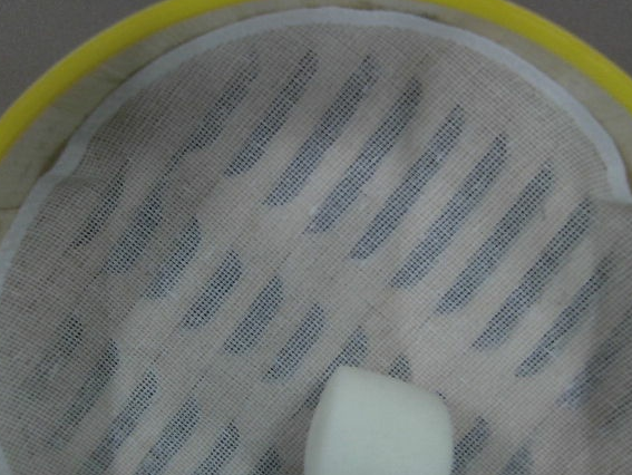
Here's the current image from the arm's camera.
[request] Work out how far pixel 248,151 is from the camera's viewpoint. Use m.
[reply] Approx. 0.161 meters
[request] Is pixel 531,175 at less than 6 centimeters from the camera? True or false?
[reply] False
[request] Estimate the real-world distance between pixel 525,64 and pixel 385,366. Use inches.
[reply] Approx. 3.8 inches
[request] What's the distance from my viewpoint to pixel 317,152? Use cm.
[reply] Approx. 16.0 centimeters
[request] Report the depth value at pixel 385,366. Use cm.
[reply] Approx. 16.4 centimeters
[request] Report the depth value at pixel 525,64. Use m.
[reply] Approx. 0.133 meters
